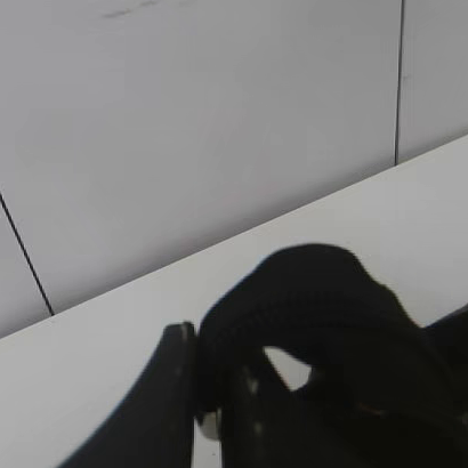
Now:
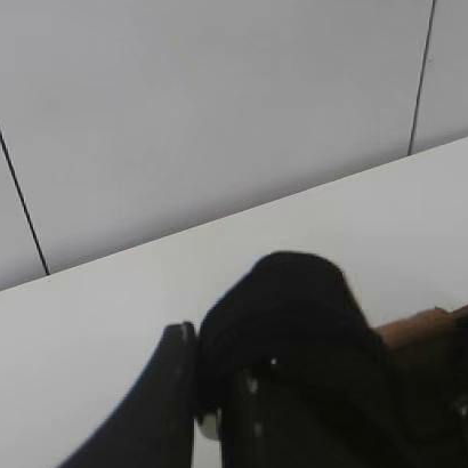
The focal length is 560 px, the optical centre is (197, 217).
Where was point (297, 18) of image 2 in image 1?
[271, 46]
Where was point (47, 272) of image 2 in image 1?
[51, 312]
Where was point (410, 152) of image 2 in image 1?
[396, 162]
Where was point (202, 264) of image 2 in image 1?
[201, 291]
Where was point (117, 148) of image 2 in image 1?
[109, 186]
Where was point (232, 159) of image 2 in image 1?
[222, 185]
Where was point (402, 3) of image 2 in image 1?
[371, 22]
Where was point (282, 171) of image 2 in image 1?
[273, 192]
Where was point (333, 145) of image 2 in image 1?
[320, 162]
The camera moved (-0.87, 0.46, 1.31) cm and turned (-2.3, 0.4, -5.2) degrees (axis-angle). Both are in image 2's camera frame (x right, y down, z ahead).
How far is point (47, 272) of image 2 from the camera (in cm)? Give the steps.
Same point in image 1: (51, 312)
Lens distortion: small
Without the rotation = (51, 312) rotated by (2.3, -0.4, 5.2) degrees = (41, 275)
Shift in x = 41 - 47 = -6 px, too small to triangulate
Depth by eye: about 53.4 cm
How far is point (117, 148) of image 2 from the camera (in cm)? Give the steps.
Same point in image 1: (109, 186)
Lens distortion: small
Without the rotation = (109, 186) rotated by (2.3, -0.4, 5.2) degrees = (109, 155)
Shift in x = 109 - 117 = -8 px, too small to triangulate
Depth by eye: about 49.5 cm
